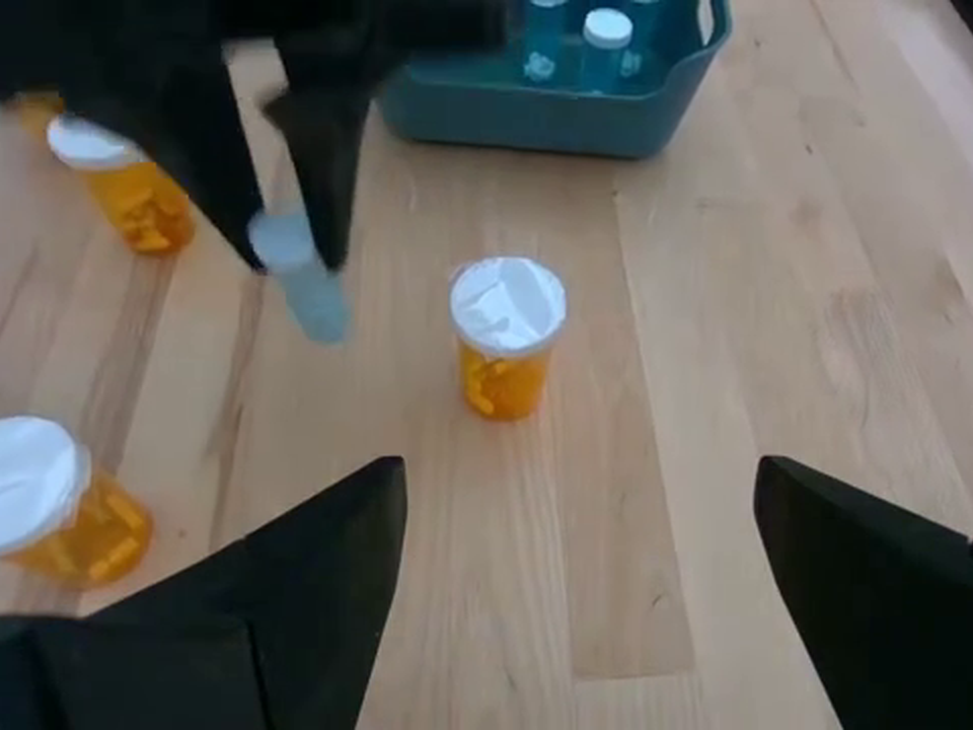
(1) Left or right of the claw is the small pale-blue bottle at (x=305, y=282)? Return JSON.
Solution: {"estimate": "left"}
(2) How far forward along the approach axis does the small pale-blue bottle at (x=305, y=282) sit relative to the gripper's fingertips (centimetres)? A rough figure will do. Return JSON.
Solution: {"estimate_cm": 15}
